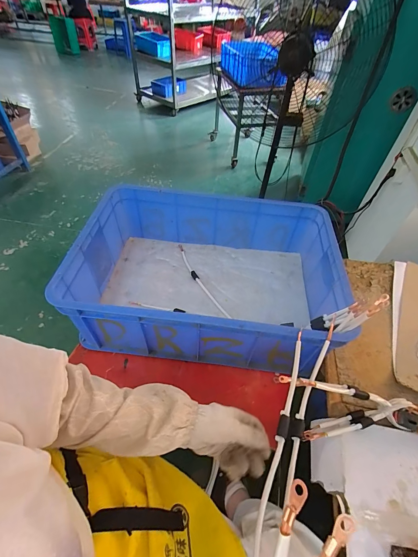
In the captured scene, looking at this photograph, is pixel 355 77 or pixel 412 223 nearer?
pixel 412 223

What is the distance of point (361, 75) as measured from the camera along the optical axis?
1.389m

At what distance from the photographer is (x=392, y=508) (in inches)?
16.67

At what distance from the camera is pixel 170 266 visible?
81.9 cm

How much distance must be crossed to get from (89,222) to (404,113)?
183.4 centimetres

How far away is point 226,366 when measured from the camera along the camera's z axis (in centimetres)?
63.5

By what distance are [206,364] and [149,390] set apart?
23.3 centimetres

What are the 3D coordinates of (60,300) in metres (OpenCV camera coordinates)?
(-0.284, 0.041, 0.513)

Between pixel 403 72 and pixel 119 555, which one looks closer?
pixel 119 555

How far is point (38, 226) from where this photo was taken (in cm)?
203.1

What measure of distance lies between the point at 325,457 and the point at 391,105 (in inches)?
71.21

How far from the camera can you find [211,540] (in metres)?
0.378

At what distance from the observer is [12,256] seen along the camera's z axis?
1846mm

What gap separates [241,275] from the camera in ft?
2.703

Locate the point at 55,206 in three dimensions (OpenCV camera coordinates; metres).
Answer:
(-1.287, -0.602, 2.248)

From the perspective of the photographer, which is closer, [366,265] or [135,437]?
[135,437]

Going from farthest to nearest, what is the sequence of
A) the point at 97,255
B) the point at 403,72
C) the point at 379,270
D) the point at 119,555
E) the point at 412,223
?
the point at 403,72 → the point at 412,223 → the point at 379,270 → the point at 97,255 → the point at 119,555

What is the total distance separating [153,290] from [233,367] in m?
0.299

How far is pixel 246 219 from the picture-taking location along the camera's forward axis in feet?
2.630

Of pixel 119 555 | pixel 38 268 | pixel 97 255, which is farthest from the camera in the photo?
pixel 38 268

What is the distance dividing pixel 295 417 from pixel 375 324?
390 millimetres

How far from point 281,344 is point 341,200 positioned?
187.7 centimetres

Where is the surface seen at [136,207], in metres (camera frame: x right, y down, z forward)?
(-0.217, -0.212, 0.806)
